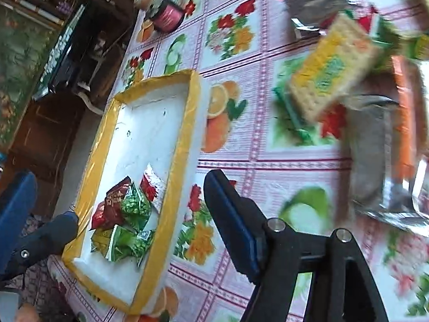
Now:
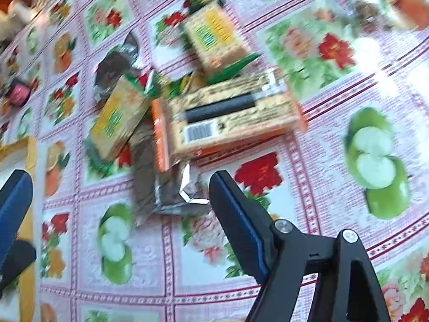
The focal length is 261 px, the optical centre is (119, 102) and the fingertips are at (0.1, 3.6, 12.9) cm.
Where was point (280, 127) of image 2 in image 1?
out of view
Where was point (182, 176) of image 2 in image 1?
[415, 175]
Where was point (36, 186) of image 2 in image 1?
[194, 135]
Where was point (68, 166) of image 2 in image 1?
[242, 117]
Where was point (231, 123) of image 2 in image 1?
out of view
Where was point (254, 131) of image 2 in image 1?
out of view
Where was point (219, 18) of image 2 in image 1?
out of view
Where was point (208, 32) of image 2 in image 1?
out of view
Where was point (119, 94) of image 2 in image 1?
[340, 36]
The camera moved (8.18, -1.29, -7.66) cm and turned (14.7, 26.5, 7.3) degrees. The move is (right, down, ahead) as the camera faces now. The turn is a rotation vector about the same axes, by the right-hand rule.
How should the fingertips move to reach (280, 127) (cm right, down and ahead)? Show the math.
Match in image 1: out of view, so can't triangulate
Depth ≈ 16.5 cm
Right of the camera ≈ 11.8 cm
Down from the camera ≈ 1.9 cm
Offset = (right, down, depth) - fingertips = (11.8, 1.9, 16.5) - (0.1, 3.6, 12.9) = (11.7, -1.7, 3.6) cm
Between the fingers? no
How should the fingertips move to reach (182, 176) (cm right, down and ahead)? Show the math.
Match in image 1: (415, 175)
Lens distortion: too large to triangulate
Depth ≈ 20.3 cm
Right of the camera ≈ 5.1 cm
Down from the camera ≈ 6.1 cm
Offset = (right, down, depth) - fingertips = (5.1, 6.1, 20.3) - (0.1, 3.6, 12.9) = (5.0, 2.5, 7.4) cm
Between the fingers? no
